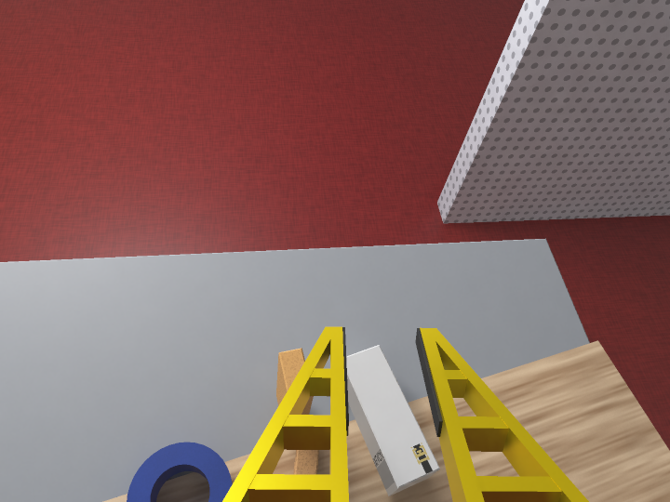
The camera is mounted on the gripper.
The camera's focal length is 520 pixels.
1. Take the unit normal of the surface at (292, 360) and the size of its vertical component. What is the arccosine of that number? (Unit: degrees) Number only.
0
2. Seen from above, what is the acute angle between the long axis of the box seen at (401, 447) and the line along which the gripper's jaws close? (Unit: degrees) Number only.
67
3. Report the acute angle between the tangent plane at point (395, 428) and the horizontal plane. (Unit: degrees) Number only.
0
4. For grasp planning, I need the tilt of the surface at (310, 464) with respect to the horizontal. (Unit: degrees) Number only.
0
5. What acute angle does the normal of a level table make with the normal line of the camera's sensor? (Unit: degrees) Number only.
34
